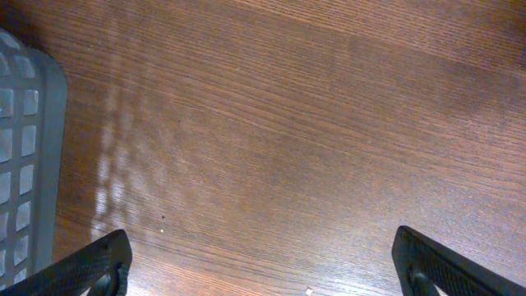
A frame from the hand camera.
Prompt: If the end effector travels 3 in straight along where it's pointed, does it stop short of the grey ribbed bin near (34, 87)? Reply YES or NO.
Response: YES

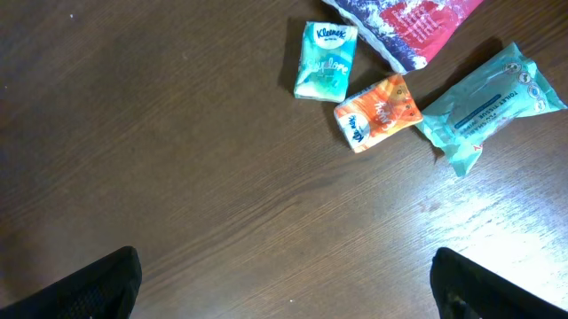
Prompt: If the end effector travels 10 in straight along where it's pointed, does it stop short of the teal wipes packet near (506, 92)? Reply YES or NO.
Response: NO

